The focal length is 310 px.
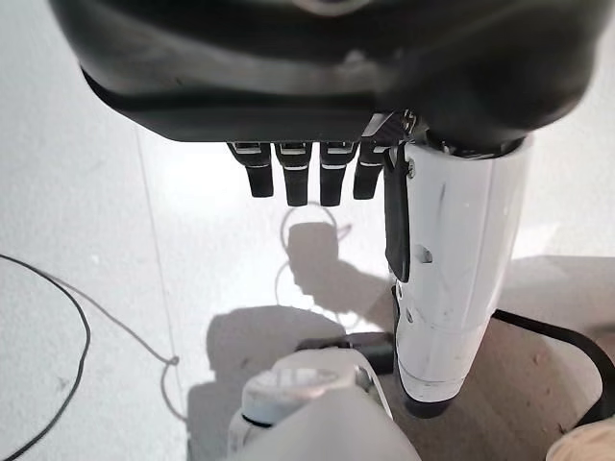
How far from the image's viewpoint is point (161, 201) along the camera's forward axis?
21.39 inches

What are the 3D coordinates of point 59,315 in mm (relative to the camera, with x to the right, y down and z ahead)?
(-414, 146, 507)

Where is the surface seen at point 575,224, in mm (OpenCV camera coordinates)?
(454, -2, 549)

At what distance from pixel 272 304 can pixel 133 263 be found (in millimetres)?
241

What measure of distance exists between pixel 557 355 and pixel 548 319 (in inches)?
2.24

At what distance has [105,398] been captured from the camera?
485 millimetres

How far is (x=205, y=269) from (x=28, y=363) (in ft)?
1.010

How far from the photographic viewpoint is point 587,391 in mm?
491

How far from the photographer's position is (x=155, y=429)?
0.477 meters

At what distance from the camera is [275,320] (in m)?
0.510

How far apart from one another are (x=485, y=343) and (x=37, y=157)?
2.713ft

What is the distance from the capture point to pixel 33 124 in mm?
563

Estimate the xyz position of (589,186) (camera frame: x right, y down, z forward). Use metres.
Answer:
(0.490, -0.069, 0.559)

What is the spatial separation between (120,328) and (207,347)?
142 mm

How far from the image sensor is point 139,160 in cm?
55.6

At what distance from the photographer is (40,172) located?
21.60 inches

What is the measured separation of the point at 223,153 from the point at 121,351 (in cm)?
36.4

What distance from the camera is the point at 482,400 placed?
49.1 cm
